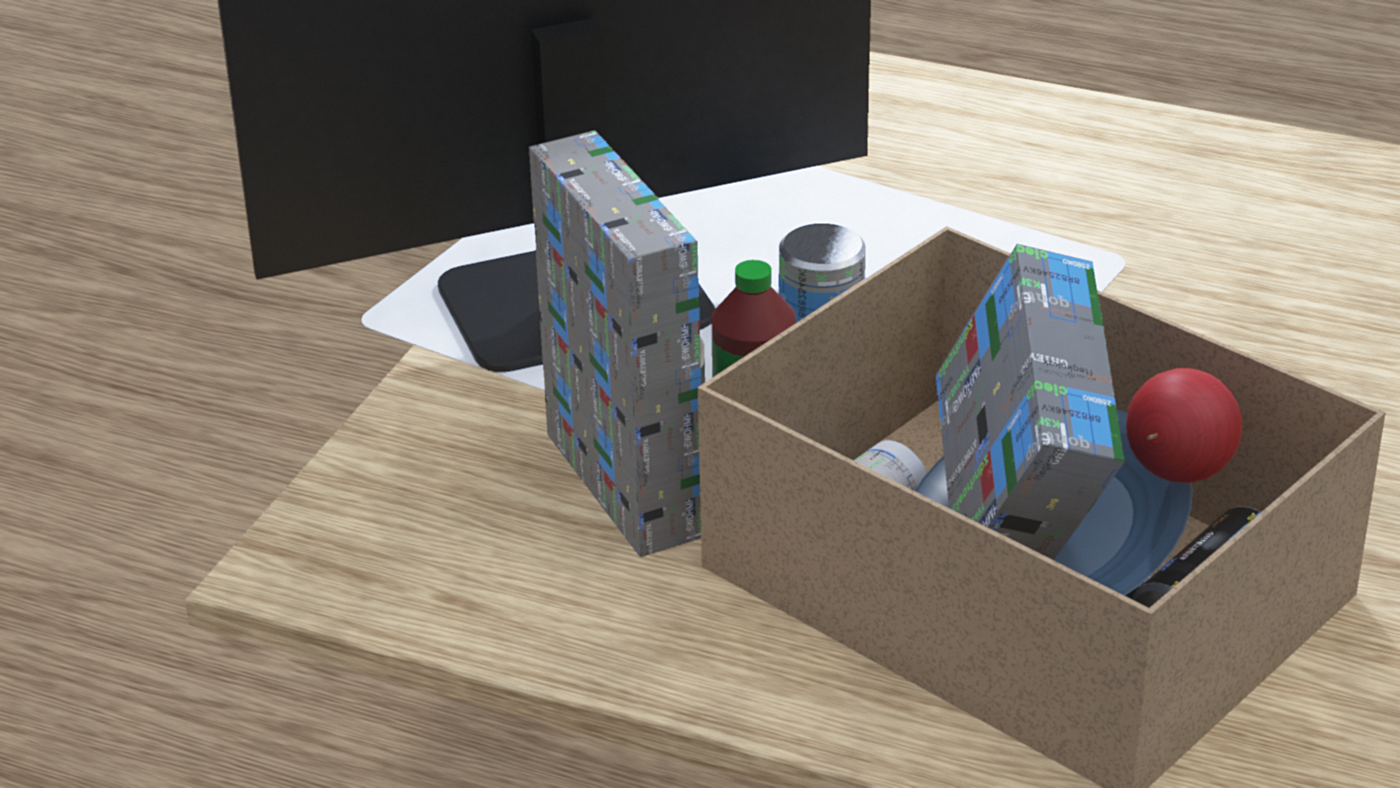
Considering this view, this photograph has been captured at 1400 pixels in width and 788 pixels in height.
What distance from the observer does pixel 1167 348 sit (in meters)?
2.034

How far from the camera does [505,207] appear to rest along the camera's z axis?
228.7 cm

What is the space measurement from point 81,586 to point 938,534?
1908mm

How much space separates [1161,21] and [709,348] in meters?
2.638

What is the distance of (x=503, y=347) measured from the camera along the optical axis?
2.298 m

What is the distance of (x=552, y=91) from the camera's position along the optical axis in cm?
221.0

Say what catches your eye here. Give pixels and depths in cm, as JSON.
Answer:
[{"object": "monitor", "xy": [497, 82], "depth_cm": 221.8}]

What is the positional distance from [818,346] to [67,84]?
2.867m

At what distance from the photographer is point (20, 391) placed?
12.642 feet

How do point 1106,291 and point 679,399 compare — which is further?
point 1106,291

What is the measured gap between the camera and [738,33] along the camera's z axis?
2.274 metres

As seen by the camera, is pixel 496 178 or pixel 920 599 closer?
pixel 920 599

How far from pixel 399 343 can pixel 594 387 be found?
1.911 meters

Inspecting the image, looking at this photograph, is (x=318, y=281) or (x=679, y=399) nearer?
(x=679, y=399)

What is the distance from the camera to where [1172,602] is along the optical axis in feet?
5.777

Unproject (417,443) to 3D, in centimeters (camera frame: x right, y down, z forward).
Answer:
(-23.4, 4.1, 220.3)

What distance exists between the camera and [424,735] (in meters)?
3.235

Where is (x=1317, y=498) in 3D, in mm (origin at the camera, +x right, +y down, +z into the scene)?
(438, 74, 1885)
